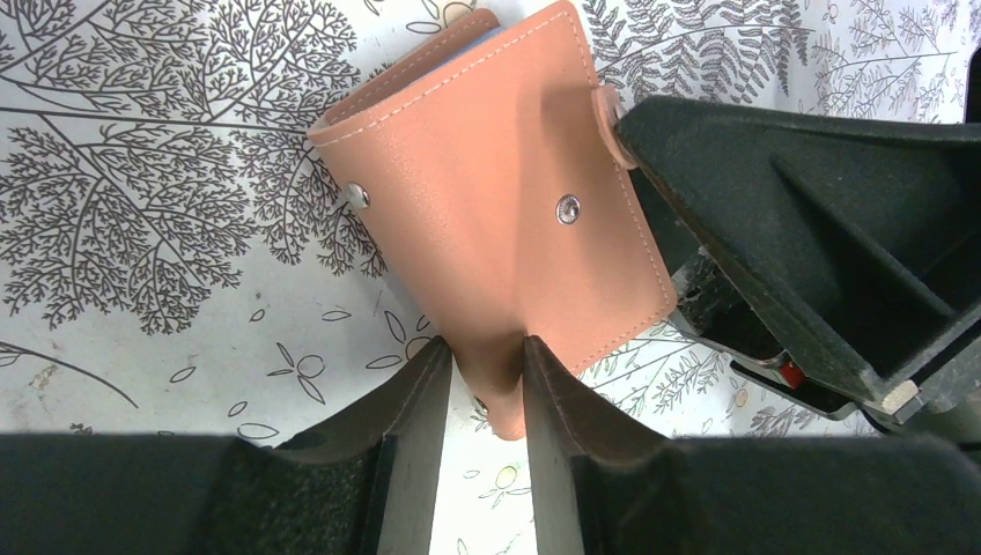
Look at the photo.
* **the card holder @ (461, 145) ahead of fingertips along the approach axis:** 2.3cm
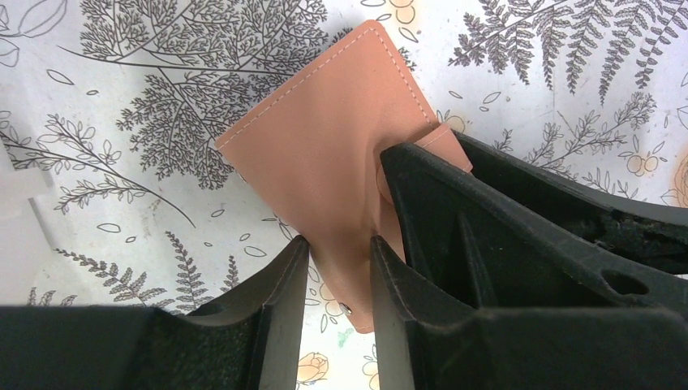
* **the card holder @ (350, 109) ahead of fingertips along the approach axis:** 2.5cm
